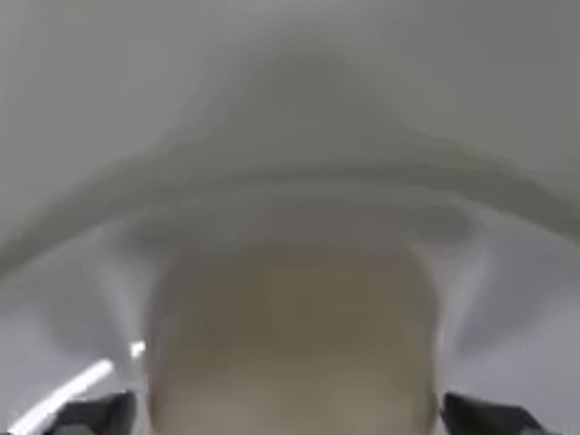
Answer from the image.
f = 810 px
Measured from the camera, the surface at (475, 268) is 23.6 centimetres away.
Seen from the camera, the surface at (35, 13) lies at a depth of 25.2 centimetres.
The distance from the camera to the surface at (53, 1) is 25.2 centimetres.
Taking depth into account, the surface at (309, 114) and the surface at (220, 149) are 3.0 centimetres apart.
